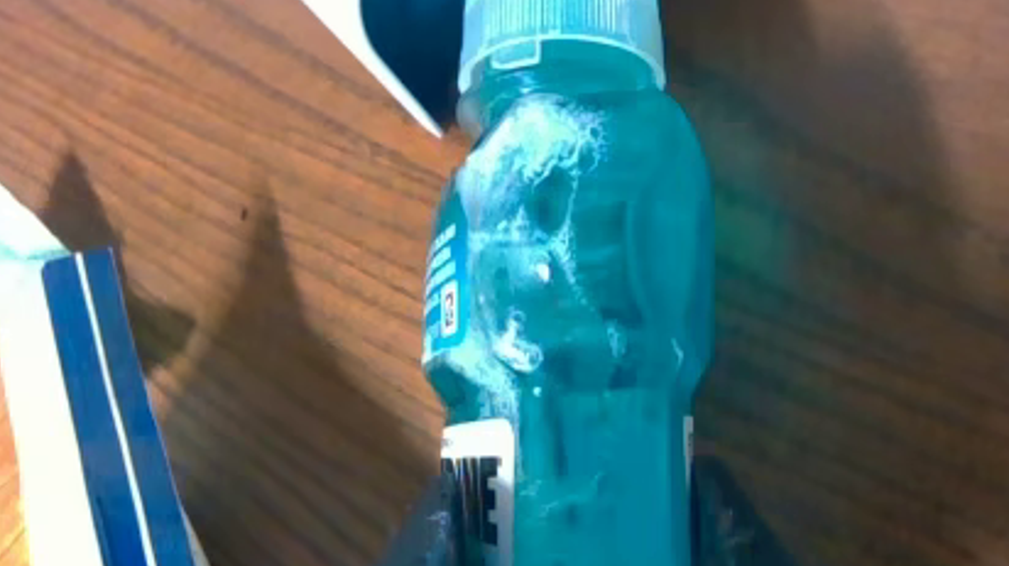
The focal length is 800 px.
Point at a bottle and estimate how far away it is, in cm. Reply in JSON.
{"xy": [566, 302], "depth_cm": 7.6}
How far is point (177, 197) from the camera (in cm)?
21.2
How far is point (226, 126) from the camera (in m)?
0.210
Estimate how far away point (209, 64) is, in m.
0.219
